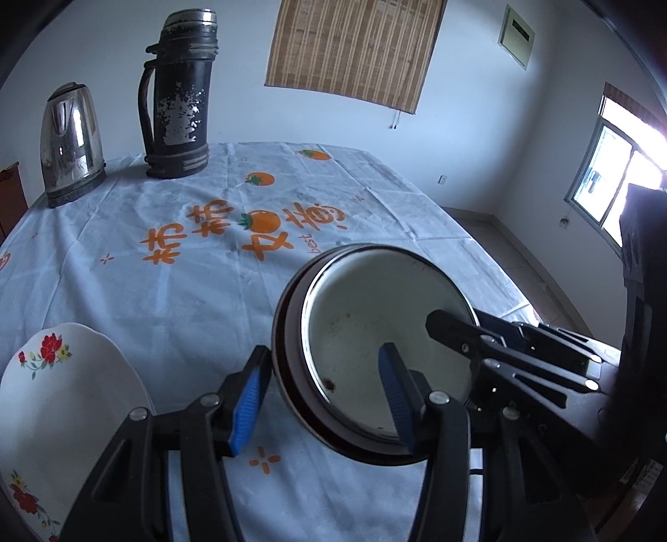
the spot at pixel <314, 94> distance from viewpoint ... 1.37 m
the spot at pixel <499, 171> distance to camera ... 2.27 m
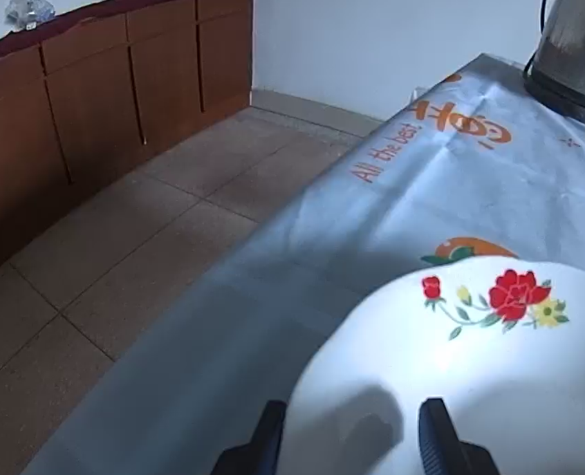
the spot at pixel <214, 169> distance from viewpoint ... 1.87 m
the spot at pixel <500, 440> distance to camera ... 0.12 m
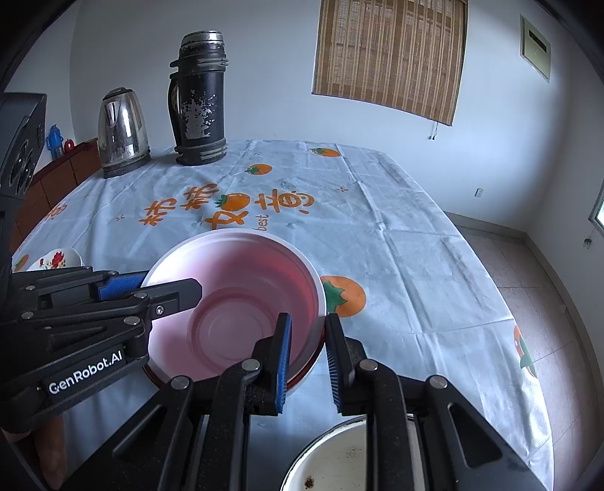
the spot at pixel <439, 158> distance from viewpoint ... 1.62 m
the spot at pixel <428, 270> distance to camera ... 0.27 m
